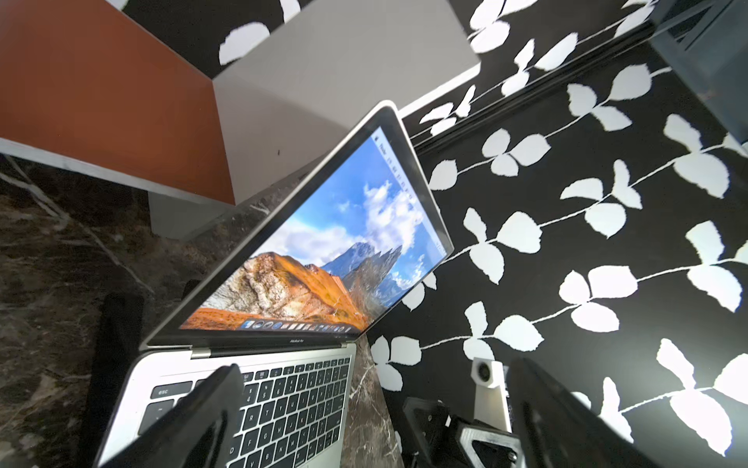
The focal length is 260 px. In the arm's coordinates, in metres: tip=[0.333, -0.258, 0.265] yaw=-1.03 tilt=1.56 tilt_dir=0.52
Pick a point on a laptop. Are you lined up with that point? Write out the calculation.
Laptop: pixel (276, 316)
Where the gripper would land if it went straight down: below the image
Offset right in the image ≈ 0.032 m
Offset up in the image ≈ 0.107 m
Image right, in the arm's axes = (cos(yaw), sin(yaw)) = (cos(-1.03), sin(-1.03)) = (0.515, -0.857)
Image up, in the arm's axes = (-sin(yaw), cos(yaw)) = (0.857, 0.515)
Move = offset right · image right + offset up · image up = 0.032 · (0.515, -0.857) + 0.107 · (0.857, 0.515) = (0.108, 0.028) m
Target = tip + move = (0.333, -0.258) + (0.108, 0.028) = (0.441, -0.230) m
Length of the move = √(0.108² + 0.028²) = 0.112 m
Lined up (within 0.02 m)? 0.112 ≥ 0.02, so no
